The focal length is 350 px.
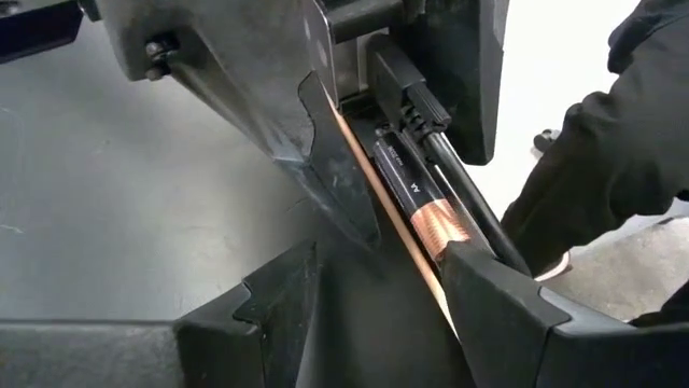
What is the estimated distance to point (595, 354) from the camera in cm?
4.8

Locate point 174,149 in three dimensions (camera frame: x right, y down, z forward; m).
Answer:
(-0.100, -0.028, 0.201)

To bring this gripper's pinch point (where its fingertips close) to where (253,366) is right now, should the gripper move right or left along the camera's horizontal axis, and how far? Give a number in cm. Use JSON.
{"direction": "left", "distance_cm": 2.5}

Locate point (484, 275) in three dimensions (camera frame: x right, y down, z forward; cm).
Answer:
(3.1, 1.7, 7.9)

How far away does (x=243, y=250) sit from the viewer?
0.167 meters

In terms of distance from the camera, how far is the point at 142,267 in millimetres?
167

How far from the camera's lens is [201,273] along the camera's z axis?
0.534ft

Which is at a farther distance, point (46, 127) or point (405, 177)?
point (46, 127)

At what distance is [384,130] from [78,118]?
0.680ft

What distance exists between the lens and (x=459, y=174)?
0.373 ft

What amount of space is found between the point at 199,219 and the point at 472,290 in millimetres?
141

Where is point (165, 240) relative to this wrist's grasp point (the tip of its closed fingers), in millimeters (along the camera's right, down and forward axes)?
(-101, 2, 63)

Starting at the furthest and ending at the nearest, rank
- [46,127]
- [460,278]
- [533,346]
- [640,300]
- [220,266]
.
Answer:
1. [640,300]
2. [46,127]
3. [220,266]
4. [460,278]
5. [533,346]

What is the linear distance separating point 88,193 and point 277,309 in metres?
0.183

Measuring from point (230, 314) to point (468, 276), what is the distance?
0.056m

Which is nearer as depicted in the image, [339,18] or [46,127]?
[339,18]

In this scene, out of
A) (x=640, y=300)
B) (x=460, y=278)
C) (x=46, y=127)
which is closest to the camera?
(x=460, y=278)

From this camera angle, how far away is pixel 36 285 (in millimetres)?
164

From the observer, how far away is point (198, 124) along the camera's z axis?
207 mm

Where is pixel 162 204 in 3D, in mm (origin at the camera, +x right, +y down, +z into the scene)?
(-99, 3, 184)

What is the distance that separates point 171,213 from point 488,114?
15.8 centimetres

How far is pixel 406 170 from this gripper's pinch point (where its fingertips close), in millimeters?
34

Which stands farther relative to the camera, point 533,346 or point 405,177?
point 405,177

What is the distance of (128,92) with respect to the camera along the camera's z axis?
8.86 inches

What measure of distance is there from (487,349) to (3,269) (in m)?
0.219

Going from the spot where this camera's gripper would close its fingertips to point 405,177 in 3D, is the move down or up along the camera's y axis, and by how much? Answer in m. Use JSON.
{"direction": "up", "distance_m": 0.026}

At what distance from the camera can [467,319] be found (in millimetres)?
86
